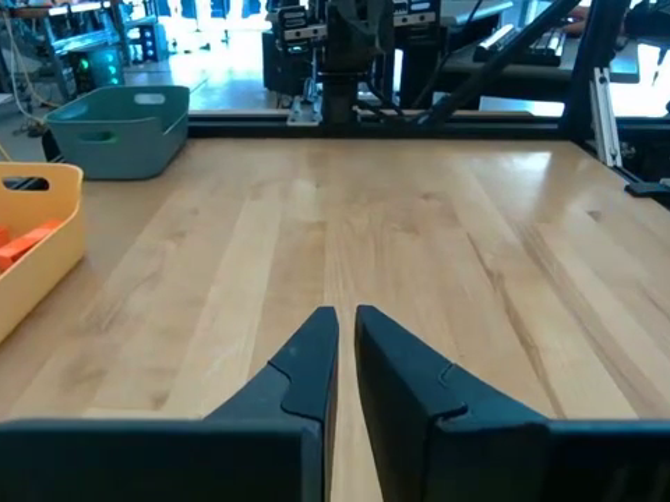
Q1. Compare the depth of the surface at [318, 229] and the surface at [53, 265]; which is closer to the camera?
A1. the surface at [53, 265]

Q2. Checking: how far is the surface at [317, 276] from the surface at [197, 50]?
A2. 604 cm

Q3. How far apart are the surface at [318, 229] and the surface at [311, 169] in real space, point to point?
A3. 16 cm

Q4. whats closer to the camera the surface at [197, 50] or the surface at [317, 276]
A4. the surface at [317, 276]

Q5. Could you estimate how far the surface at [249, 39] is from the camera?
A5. 553 cm

